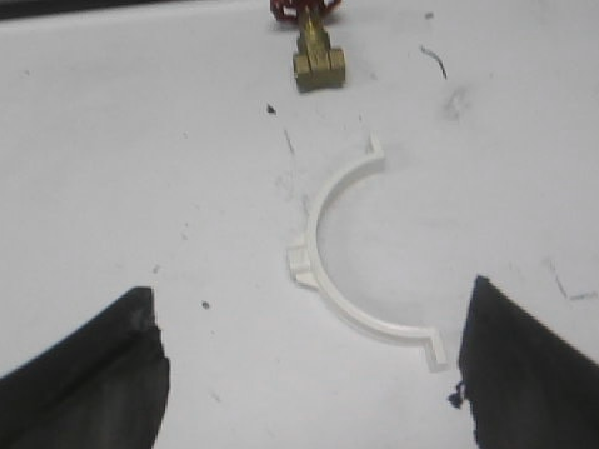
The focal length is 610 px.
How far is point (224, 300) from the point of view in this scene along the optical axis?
14.20 inches

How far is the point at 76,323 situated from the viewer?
13.98 inches

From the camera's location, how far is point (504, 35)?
44.6 centimetres

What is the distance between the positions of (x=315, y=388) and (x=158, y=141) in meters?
0.189

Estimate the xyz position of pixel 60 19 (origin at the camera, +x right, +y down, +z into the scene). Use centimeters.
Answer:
(-17.6, -15.1, 45.3)

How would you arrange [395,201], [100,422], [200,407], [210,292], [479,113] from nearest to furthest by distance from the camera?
[100,422] < [200,407] < [210,292] < [395,201] < [479,113]

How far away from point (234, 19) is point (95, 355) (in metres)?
0.401

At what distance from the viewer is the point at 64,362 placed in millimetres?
89

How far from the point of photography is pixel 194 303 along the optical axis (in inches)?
14.17

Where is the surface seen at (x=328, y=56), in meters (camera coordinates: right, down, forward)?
(0.019, -0.114, 0.411)

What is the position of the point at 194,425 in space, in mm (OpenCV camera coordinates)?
(-55, 105, 332)

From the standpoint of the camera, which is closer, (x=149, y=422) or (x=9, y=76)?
(x=149, y=422)

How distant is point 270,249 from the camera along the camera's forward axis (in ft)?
1.229

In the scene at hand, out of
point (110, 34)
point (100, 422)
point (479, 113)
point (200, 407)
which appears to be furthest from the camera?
point (110, 34)

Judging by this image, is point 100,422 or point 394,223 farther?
point 394,223

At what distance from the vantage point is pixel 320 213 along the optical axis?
38.4 cm

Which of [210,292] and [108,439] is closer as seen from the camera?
[108,439]

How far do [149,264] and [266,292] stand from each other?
7.2cm

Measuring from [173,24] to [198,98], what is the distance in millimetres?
71

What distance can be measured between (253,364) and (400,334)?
84 millimetres

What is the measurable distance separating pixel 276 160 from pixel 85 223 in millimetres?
125

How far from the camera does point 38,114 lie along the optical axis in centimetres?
41.7

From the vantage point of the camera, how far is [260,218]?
384mm
